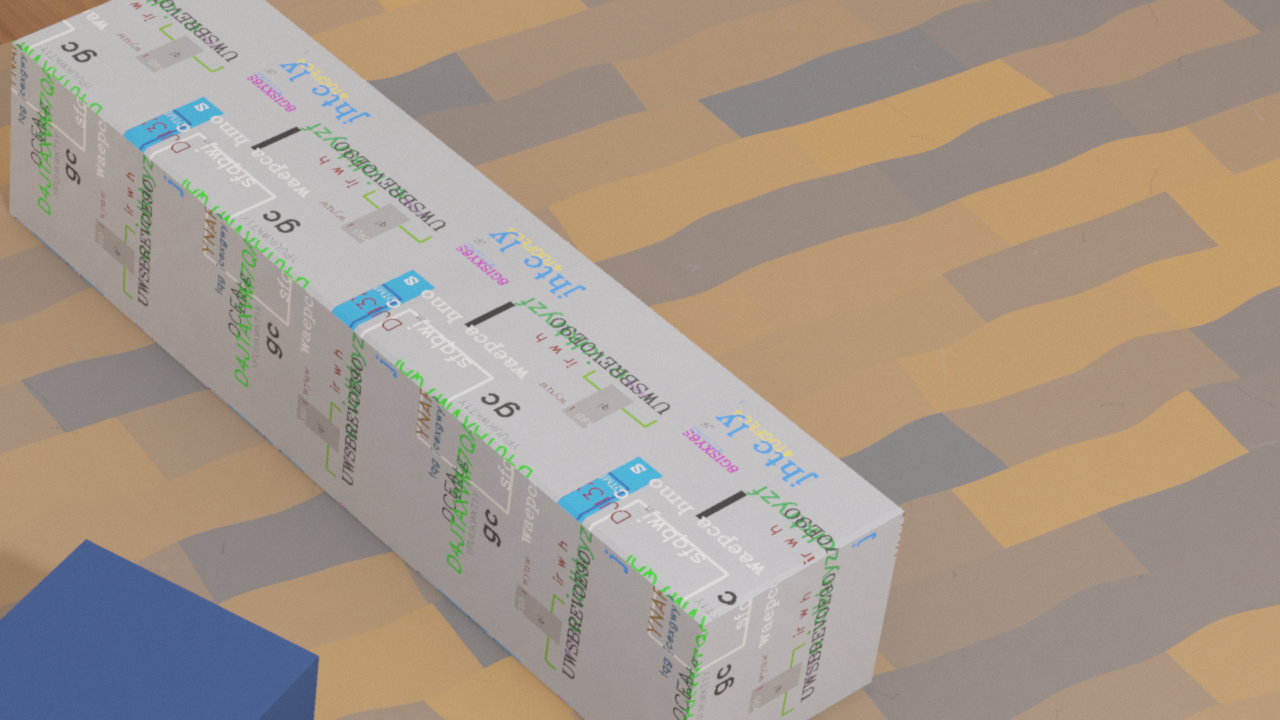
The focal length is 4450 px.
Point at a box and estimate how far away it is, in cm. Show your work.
Position in the image: (450, 367)
Edge pixels: (23, 38), (846, 696)
Apparent span = √((846 − 23)² + (696 − 38)²) = 1054 px
Real span ≈ 18.6 cm
Depth = focal length × real span / apparent span = 4450 × 18.6 / 1054 = 78.5 cm
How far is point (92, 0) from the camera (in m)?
1.811
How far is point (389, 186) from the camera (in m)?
0.758
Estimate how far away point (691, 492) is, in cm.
70.8
